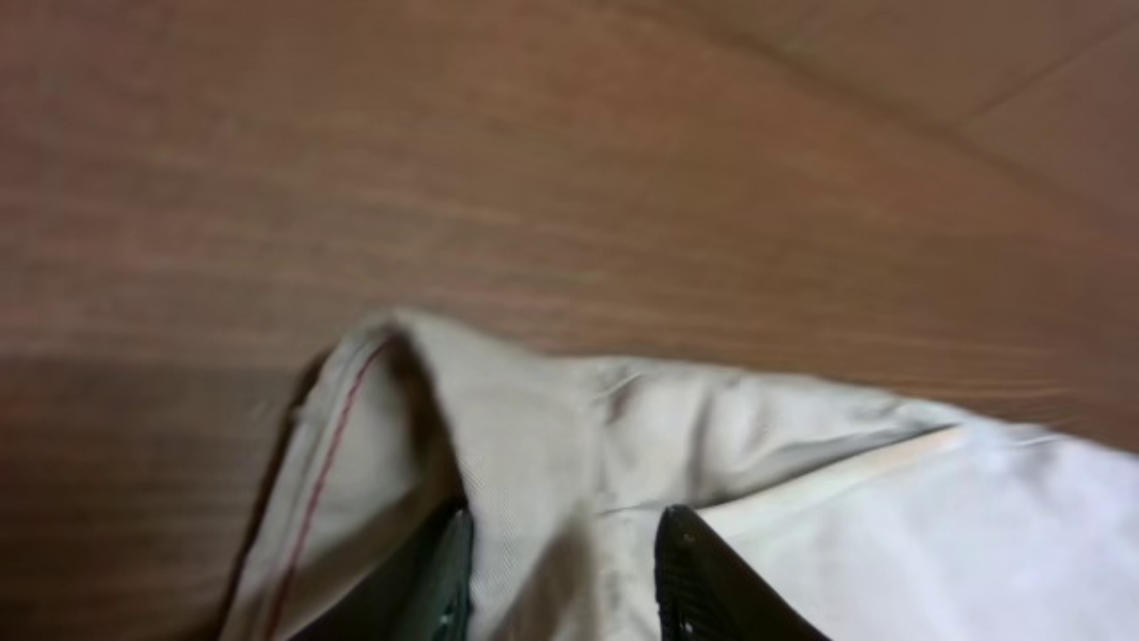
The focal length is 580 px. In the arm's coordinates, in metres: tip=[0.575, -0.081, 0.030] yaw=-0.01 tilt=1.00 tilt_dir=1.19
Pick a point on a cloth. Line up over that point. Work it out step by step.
Cloth: pixel (931, 522)
Going straight down, the gripper lands at: (488, 541)
Offset right in the picture ≈ 0.166 m
Offset up in the picture ≈ 0.014 m
Picture right, in the arm's axes = (cos(yaw), sin(yaw)) = (cos(-0.01), sin(-0.01)) = (1.000, -0.010)
Picture up, in the arm's axes = (-sin(yaw), cos(yaw)) = (0.010, 1.000)
Move = offset right · picture right + offset up · picture up = 0.166 · (1.000, -0.010) + 0.014 · (0.010, 1.000) = (0.166, 0.012) m
Target = tip + move = (0.575, -0.081) + (0.166, 0.012) = (0.741, -0.069) m
Length of the move = √(0.166² + 0.012²) = 0.166 m
Already lined up (within 0.02 m)? 0.166 ≥ 0.02, so no
